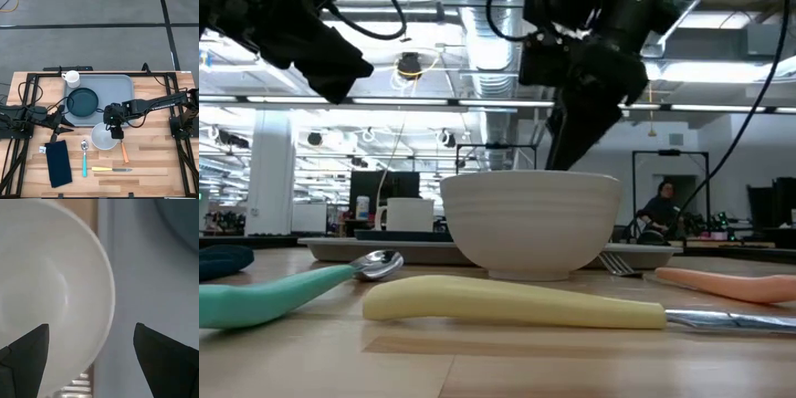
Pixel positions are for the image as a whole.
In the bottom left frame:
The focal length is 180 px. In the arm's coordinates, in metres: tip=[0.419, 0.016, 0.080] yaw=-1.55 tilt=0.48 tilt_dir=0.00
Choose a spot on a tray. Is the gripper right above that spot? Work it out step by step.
Tray: pixel (139, 271)
Spot straight below the gripper: (87, 327)
Error right in the picture ≈ 0.064 m
Error up in the picture ≈ 0.063 m
Picture right, in the arm's axes = (cos(yaw), sin(yaw)) = (cos(-1.55), sin(-1.55)) = (0.021, -1.000)
Picture up, in the arm's axes = (-sin(yaw), cos(yaw)) = (1.000, 0.021)
Move = error right · picture right + error up · picture up = 0.064 · (0.021, -1.000) + 0.063 · (1.000, 0.021) = (0.064, -0.063) m
New position = tip + move = (0.419, 0.016) + (0.064, -0.063) = (0.483, -0.047) m
Length of the move = √(0.064² + (-0.063)²) = 0.090 m
Lined up (within 0.02 m)? 0.090 ≥ 0.02, so no
